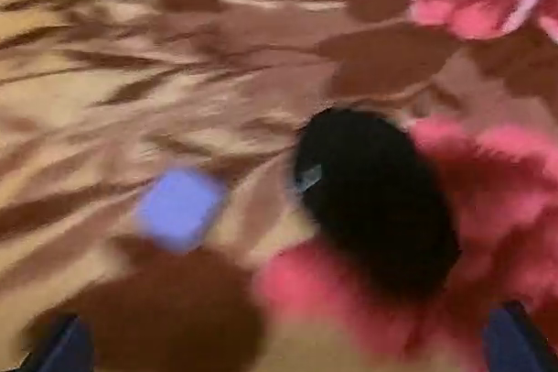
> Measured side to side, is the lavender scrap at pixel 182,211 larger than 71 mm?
Nope.
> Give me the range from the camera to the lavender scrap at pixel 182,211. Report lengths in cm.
Roughly 24.6 cm.
